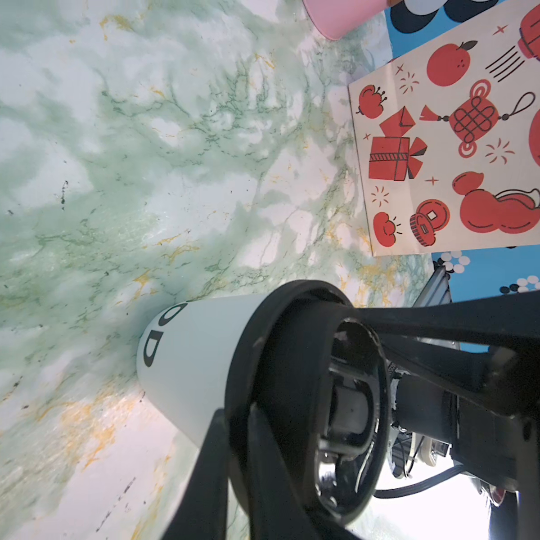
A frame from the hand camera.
Left of the end effector or right of it, where's the coffee cup at (x=188, y=369)? Answer in JSON. -> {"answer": "left"}
How far should I advance the hand so its fingertips are level with the coffee cup at (x=188, y=369) (inches)? Answer in JSON. -> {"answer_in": 1.4}
